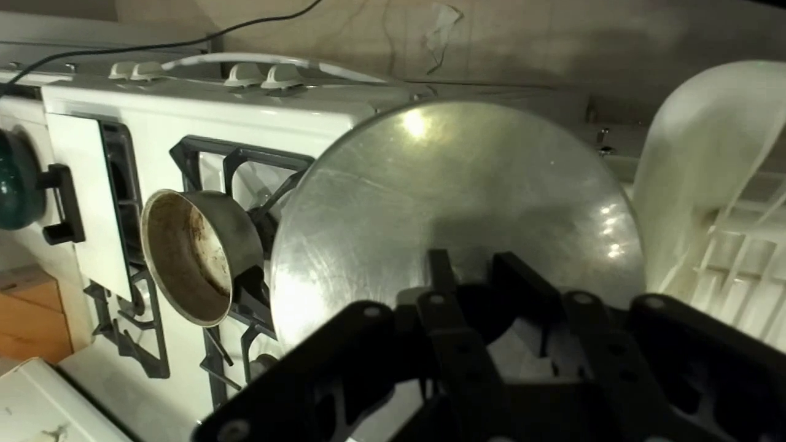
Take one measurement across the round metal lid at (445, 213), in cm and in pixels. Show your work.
Physical size ≈ 13.3 cm
Endpoints: (277, 235), (622, 192)
Size in pixels = √((622 − 277)² + (235 − 192)²) = 348 px
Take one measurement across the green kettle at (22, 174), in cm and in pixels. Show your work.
Physical size ≈ 17.5 cm
Endpoints: (22, 140), (22, 228)
Size in pixels = 228 − 140 = 88 px
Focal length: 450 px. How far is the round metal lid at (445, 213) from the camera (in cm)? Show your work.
Depth = focal length × physical size / size in pixels = 450 × 13.3 / 348 = 17.2 cm
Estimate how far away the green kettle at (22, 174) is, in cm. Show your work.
Depth = focal length × physical size / size in pixels = 450 × 17.5 / 88 = 89.5 cm
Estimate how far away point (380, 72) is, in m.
1.573
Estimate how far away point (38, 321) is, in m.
0.985
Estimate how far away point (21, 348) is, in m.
0.981
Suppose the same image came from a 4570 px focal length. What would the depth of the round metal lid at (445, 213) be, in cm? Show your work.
Depth = focal length × physical size / size in pixels = 4570 × 13.3 / 348 = 174.7 cm
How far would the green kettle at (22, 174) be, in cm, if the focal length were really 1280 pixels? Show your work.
Depth = focal length × physical size / size in pixels = 1280 × 17.5 / 88 = 254.5 cm
